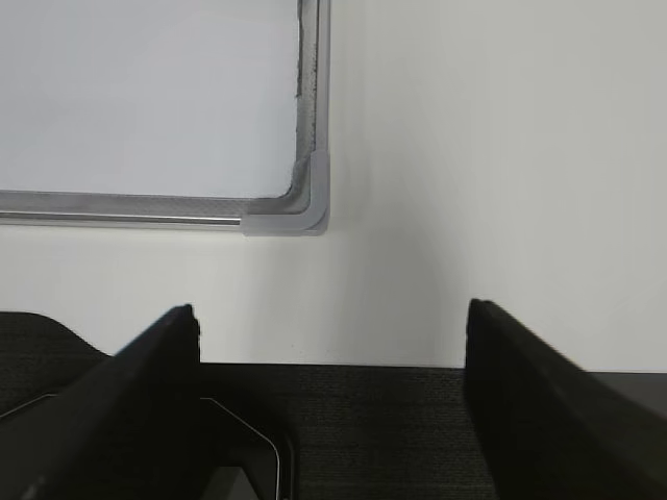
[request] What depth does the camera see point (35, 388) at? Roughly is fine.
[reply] 102 cm, roughly.
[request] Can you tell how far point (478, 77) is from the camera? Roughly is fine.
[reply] It's roughly 31 cm from the lens.
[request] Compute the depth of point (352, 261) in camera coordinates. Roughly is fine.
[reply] 29 cm.
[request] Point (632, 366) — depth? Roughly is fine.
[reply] Somewhere near 28 cm.
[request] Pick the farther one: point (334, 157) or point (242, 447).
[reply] Farther: point (242, 447)
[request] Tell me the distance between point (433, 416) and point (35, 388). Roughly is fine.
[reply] Just about 80 cm.
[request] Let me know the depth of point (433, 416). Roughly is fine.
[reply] About 106 cm from the camera.
